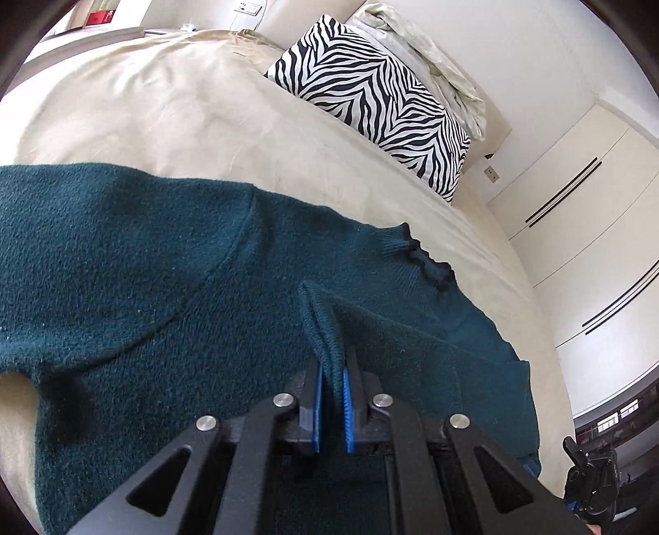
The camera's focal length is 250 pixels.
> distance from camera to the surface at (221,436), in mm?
Looks like 61 millimeters.
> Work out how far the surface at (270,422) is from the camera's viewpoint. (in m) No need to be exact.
Roughly 0.07 meters from the viewpoint.
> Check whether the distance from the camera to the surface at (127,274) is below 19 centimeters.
yes
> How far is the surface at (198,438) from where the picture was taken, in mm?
The depth is 56 millimeters.
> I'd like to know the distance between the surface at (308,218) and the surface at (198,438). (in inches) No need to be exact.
~6 inches
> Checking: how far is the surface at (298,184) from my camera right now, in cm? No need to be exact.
It's about 21 centimeters away.
